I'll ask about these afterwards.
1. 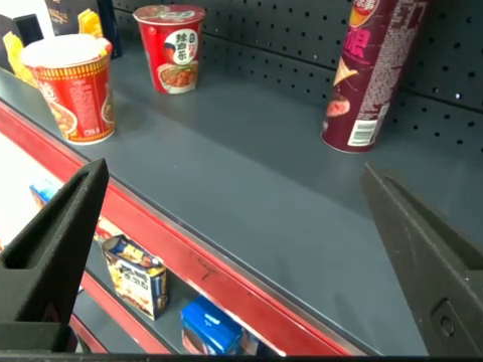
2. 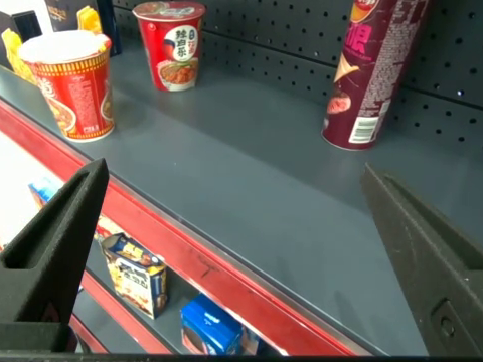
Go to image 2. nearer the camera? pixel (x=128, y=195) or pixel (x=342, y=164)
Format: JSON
{"estimate": "pixel (x=128, y=195)"}
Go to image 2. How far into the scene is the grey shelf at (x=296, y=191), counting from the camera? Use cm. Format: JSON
{"estimate_cm": 38.8}
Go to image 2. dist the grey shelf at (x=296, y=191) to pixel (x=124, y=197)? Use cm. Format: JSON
{"estimate_cm": 19.5}
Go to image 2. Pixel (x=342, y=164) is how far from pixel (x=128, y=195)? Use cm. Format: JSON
{"estimate_cm": 26.3}
